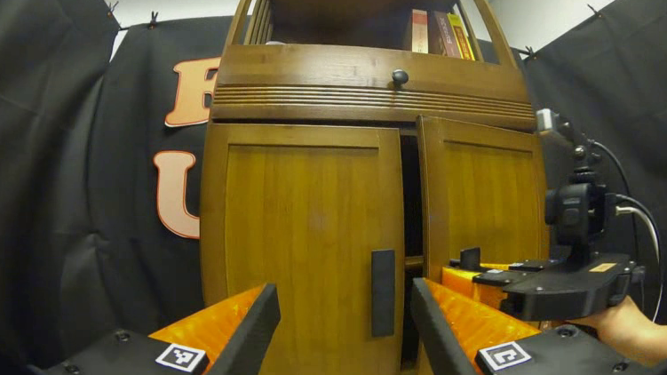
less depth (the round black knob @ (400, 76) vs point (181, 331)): point (181, 331)
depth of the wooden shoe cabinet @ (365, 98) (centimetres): 40
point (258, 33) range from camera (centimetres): 61
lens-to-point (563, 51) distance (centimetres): 87
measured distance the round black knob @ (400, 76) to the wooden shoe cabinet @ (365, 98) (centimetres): 7
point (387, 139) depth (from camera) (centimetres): 39
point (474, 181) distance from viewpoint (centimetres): 38
